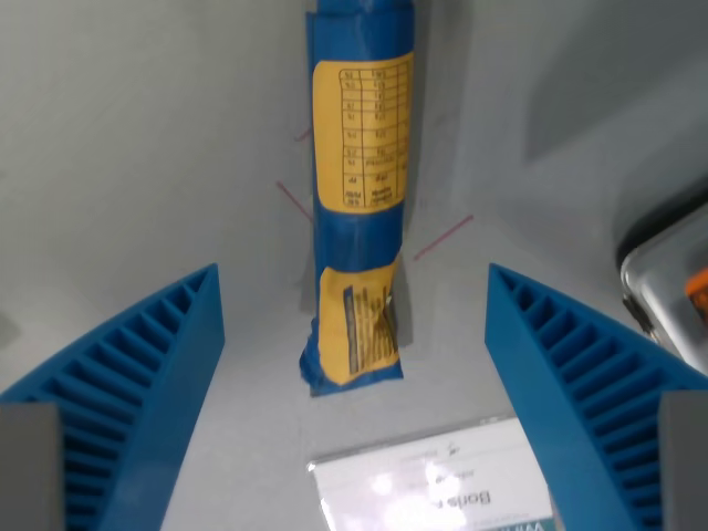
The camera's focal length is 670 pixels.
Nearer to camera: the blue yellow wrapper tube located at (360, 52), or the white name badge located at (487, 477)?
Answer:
The blue yellow wrapper tube.
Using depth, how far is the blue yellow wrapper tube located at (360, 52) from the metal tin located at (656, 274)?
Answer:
13.6 cm.
